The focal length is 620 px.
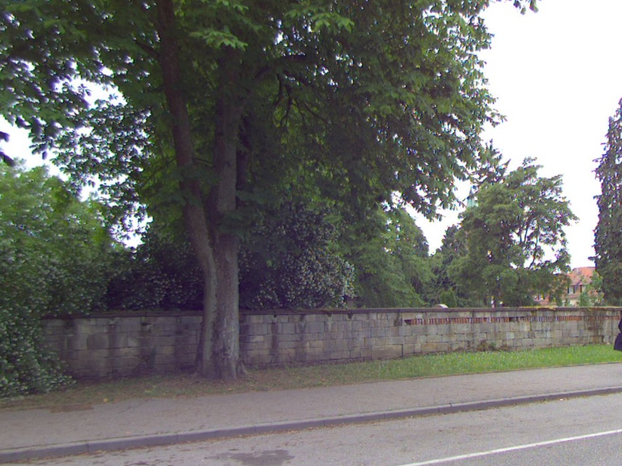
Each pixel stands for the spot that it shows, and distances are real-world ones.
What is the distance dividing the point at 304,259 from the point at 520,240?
4403cm

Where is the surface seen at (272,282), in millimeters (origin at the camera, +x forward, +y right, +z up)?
(15185, -905, -1161)

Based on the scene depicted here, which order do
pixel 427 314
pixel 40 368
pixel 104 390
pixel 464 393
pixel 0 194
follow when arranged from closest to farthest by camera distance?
pixel 464 393
pixel 104 390
pixel 40 368
pixel 427 314
pixel 0 194

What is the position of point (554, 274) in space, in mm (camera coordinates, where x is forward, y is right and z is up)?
(59414, 24328, -3891)

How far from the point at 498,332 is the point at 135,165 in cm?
1124

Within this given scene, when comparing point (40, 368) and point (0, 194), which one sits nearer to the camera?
point (40, 368)

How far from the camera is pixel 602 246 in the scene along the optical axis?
5548 centimetres

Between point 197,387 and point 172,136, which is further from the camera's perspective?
point 172,136

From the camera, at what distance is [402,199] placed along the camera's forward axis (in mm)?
14636

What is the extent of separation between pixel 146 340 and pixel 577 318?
548 inches

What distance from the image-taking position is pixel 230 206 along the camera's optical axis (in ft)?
40.0

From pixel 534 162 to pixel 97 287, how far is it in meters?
45.7

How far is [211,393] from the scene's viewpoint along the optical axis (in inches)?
416

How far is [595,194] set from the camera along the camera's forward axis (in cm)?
5529

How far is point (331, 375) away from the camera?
12248 millimetres

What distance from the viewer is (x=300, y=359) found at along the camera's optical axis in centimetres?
1515

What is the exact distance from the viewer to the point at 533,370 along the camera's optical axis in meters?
12.8

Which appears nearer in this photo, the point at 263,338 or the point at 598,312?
the point at 263,338

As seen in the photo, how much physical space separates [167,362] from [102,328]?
4.96 ft

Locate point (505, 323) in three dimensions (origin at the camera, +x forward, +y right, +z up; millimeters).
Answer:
(18416, 6003, -2646)

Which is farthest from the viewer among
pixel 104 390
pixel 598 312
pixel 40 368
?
pixel 598 312

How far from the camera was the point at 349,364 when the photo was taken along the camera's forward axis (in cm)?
1370

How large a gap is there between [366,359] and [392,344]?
1.95 metres
